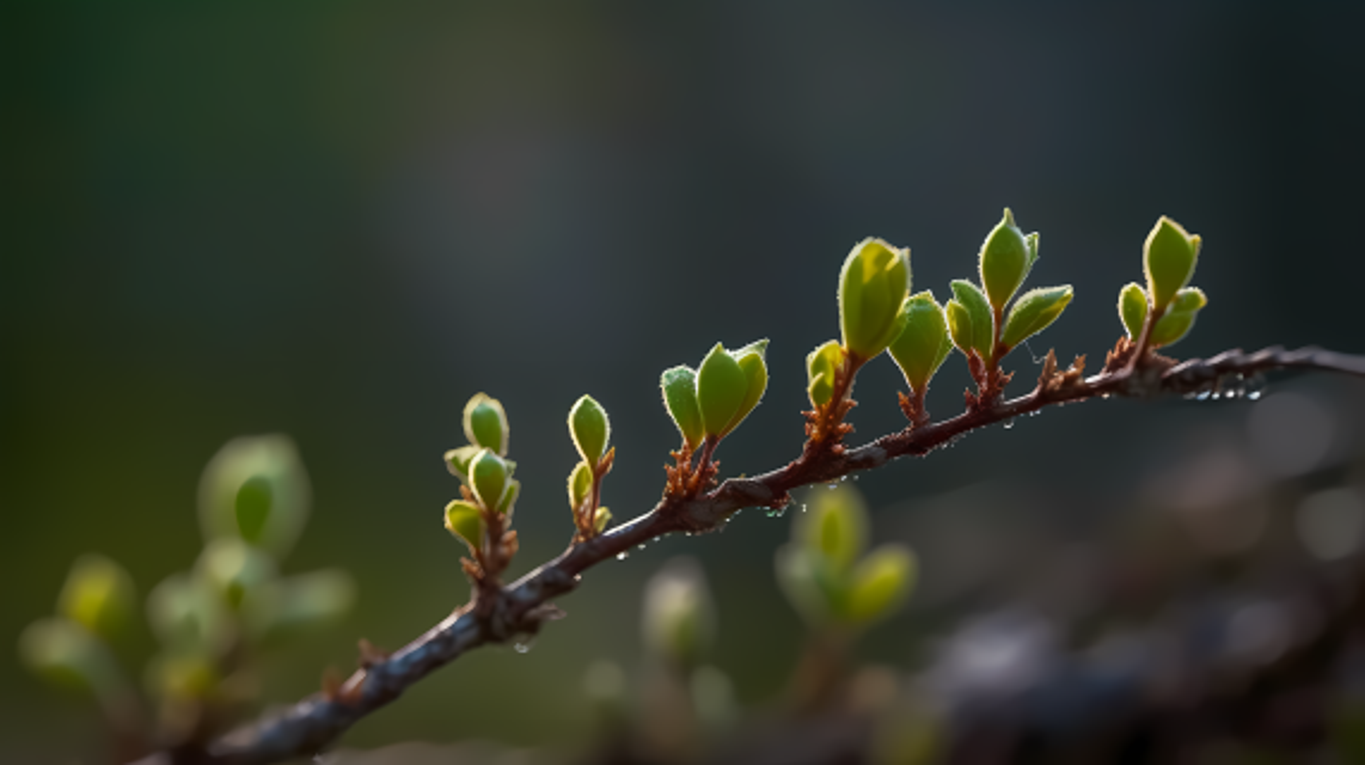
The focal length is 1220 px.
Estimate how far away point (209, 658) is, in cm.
14.7
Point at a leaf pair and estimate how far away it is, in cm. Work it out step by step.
Location: (998, 295)
Edges: (981, 359), (1026, 235)
Size in the image = √((1026 - 981)² + (359 - 235)²) = 132 px
Real size ≈ 1.2 cm
Depth = focal length × real size / size in the image = 1220 × 1.2 / 132 = 11.1 cm
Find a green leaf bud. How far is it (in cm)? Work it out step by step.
Location: (873, 295)
Edges: (861, 357), (880, 240)
Size in the image = √((880 - 861)² + (357 - 240)²) = 119 px
Real size ≈ 1.0 cm
Depth = focal length × real size / size in the image = 1220 × 1.0 / 119 = 10.3 cm
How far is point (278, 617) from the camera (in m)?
0.152
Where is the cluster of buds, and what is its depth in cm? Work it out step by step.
Location: (484, 488)
Edges: (481, 395), (486, 577)
Size in the image = √((486 - 481)² + (577 - 395)²) = 182 px
Real size ≈ 1.7 cm
Depth = focal length × real size / size in the image = 1220 × 1.7 / 182 = 11.4 cm
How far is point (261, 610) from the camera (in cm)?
15.0
